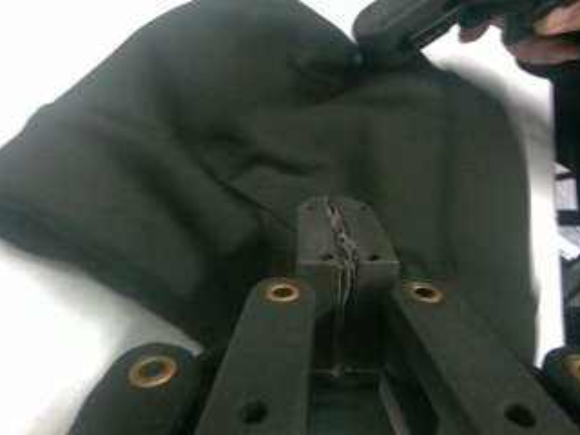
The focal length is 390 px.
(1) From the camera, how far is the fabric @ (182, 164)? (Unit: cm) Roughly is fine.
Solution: 13 centimeters.
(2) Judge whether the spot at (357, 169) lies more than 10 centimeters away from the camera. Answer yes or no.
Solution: Yes.
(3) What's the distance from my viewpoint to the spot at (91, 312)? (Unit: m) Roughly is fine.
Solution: Depth: 0.12 meters.
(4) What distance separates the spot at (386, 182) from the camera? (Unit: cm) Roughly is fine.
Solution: Its depth is about 18 centimeters.
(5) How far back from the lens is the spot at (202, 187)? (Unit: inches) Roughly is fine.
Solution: It's 5 inches away.
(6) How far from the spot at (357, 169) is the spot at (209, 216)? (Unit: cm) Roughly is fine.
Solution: It's about 8 centimeters.
